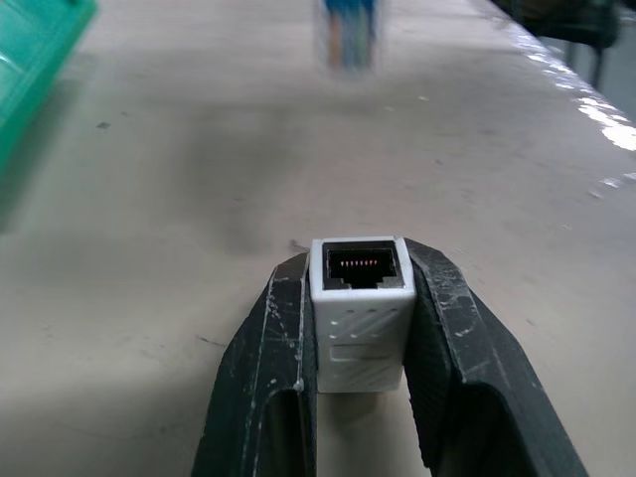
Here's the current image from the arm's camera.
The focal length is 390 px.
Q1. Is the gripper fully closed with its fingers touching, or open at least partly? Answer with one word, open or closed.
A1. Open

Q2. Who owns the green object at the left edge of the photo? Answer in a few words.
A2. Can't tell from the photo.

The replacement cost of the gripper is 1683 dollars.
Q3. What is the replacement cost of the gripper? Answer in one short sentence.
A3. The gripper's replacement cost is 1683 dollars.

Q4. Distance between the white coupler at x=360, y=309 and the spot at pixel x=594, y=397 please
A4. Roughly 2.5 in.

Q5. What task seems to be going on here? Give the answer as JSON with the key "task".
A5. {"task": "gripping a small white connector with a socket above a pale surface"}

